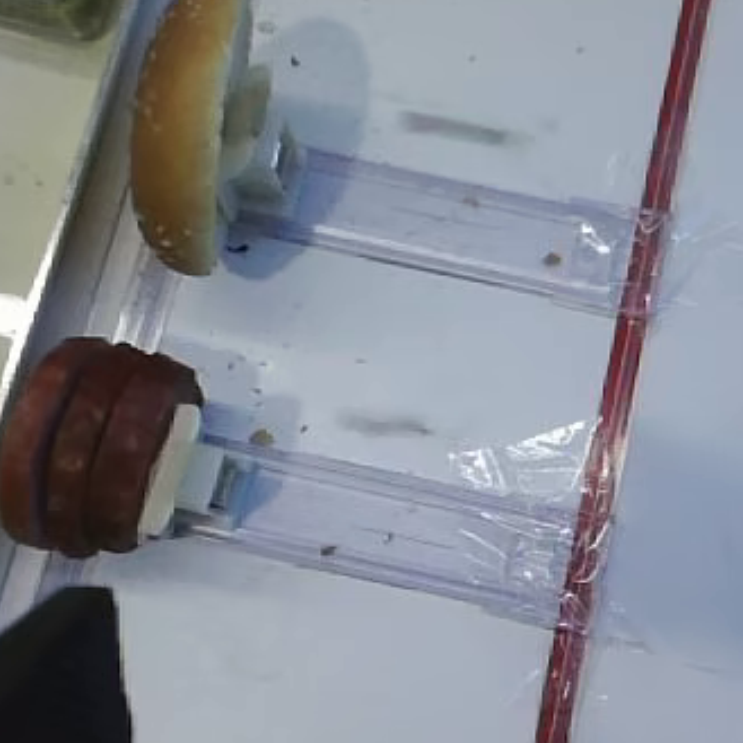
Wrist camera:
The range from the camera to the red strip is 14.8 inches.
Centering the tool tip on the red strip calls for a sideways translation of 1.9 inches right.
